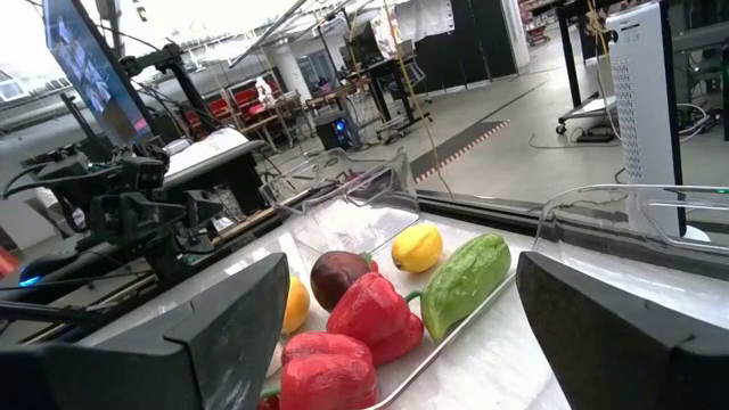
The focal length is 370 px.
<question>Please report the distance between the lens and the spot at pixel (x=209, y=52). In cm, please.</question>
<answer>473.0 cm, roughly.</answer>
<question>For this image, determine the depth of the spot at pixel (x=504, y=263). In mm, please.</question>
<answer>Depth: 353 mm.</answer>
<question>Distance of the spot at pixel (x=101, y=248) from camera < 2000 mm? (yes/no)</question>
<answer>yes</answer>
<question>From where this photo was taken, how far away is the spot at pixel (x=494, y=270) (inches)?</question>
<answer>I'd estimate 13.5 in.</answer>
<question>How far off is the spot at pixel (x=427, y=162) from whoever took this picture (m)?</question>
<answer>Close to 3.842 m.</answer>
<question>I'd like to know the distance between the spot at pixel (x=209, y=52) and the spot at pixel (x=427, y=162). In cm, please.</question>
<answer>Just about 321.9 cm.</answer>
